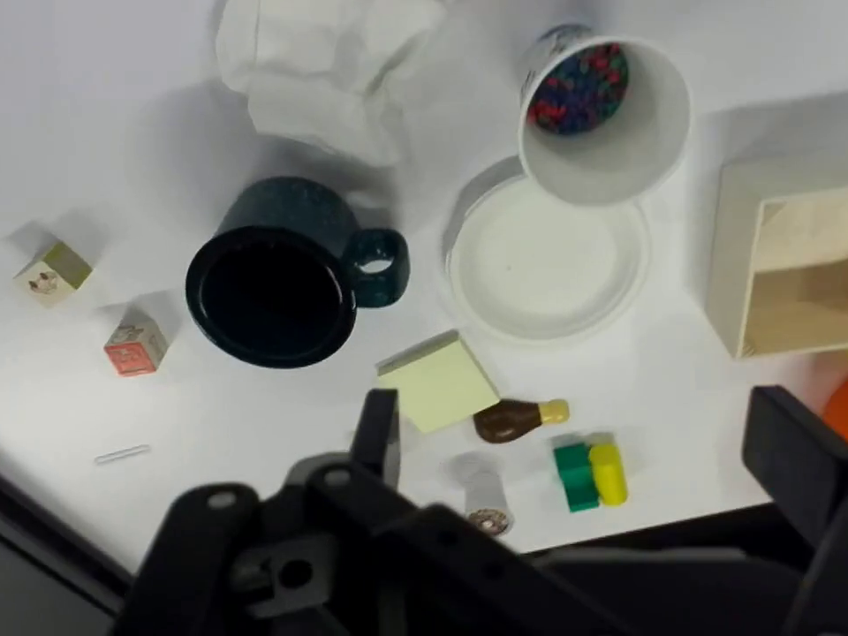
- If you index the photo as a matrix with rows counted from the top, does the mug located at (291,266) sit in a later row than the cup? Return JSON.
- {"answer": "yes"}
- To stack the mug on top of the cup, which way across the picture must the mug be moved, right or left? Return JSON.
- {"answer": "right"}
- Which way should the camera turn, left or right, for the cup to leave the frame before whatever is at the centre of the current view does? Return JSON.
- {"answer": "left"}
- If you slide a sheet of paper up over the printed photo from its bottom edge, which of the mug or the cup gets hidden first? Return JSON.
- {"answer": "the mug"}
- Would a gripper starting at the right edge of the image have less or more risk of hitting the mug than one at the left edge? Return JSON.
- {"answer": "less"}
